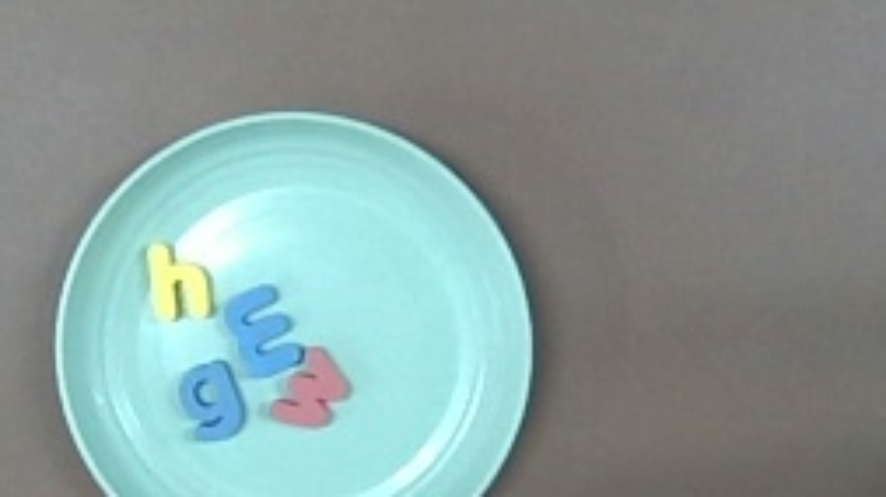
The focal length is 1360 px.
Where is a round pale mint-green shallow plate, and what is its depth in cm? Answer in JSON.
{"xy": [390, 264], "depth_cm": 58.6}
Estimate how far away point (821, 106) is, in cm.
59.2
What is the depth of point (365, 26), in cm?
58.3
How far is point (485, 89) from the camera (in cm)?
58.7
